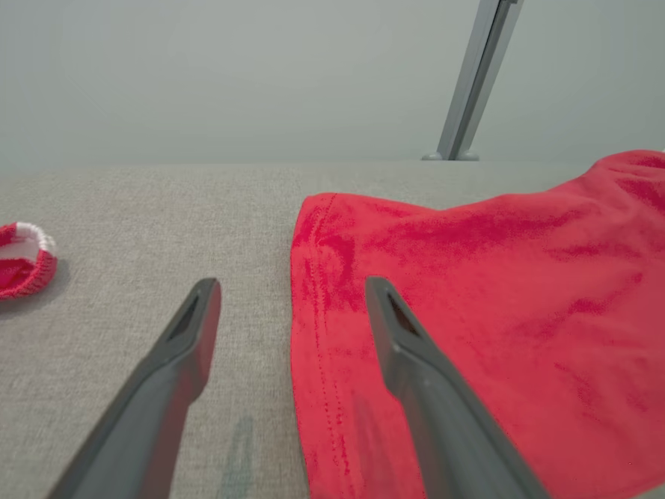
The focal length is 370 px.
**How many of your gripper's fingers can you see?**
Two gripper fingers are visible.

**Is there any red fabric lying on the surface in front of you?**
Yes, there is red fabric lying on the surface.

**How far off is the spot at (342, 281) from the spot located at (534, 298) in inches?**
about 3.9 inches

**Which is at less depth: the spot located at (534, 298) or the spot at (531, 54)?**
the spot located at (534, 298)

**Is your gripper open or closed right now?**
Open

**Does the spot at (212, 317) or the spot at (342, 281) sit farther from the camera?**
the spot at (342, 281)

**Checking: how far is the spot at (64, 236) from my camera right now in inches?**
about 9.3 inches

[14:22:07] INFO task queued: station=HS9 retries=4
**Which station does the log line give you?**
HS9

